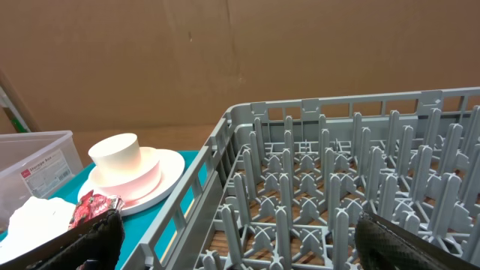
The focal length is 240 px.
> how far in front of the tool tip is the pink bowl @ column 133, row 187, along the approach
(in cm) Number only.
23.8
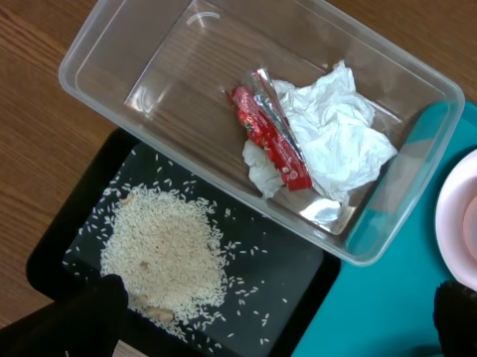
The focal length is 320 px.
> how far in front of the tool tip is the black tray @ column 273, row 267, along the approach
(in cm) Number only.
21.1
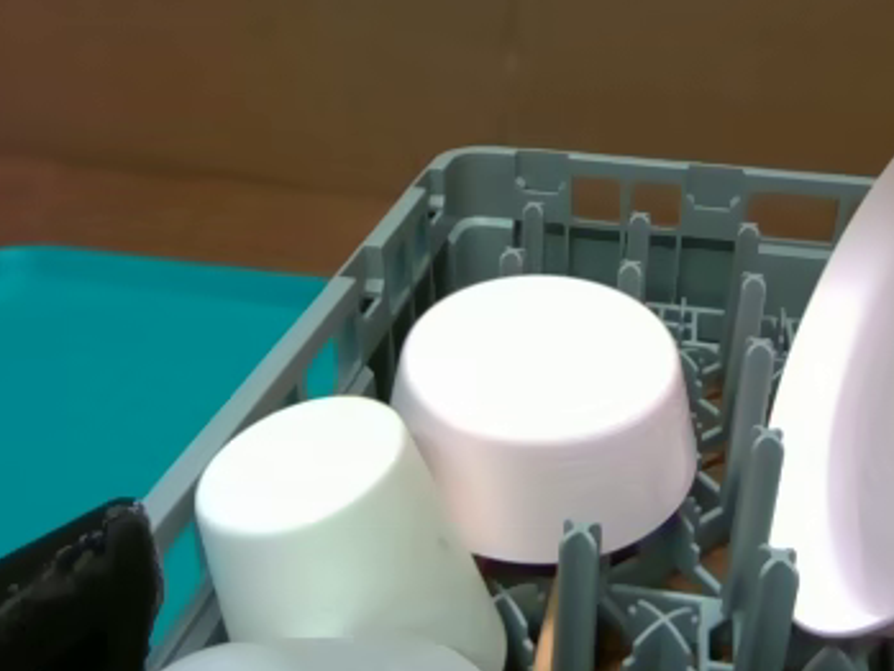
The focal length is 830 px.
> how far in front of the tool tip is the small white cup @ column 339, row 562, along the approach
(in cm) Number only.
7.9
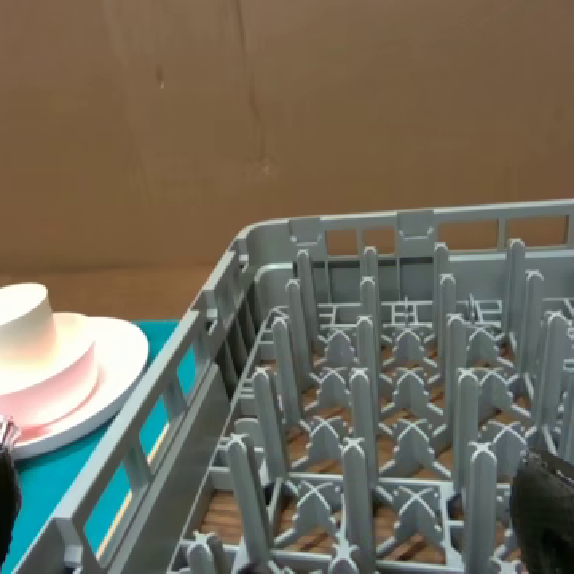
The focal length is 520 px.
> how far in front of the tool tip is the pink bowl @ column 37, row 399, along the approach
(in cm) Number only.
23.7
